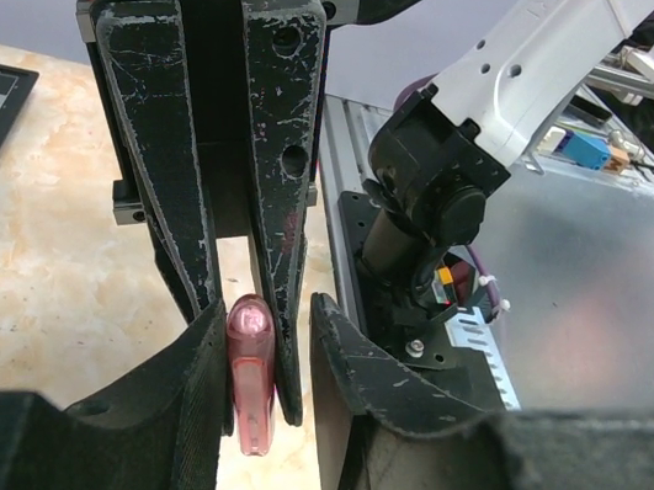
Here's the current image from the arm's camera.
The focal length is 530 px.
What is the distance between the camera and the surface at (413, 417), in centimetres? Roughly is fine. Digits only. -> 7
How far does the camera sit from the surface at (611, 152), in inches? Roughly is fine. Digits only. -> 32
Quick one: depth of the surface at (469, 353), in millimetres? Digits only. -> 426
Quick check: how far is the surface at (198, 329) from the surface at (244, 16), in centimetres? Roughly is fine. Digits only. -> 8
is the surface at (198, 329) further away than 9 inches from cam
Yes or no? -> No.
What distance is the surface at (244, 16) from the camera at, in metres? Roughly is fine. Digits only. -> 0.13
